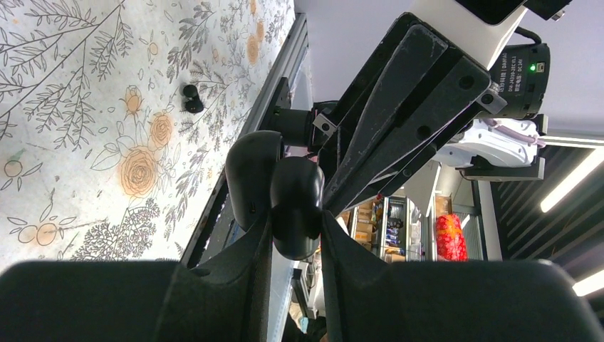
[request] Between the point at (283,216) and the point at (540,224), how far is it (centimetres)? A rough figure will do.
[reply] 426 cm
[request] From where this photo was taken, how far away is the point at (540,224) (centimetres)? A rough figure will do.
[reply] 340 cm
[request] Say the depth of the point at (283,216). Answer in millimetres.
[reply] 126 mm
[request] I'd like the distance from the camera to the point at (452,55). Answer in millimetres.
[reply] 167 mm
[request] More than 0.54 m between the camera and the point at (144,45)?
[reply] nope
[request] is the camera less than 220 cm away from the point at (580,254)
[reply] nope
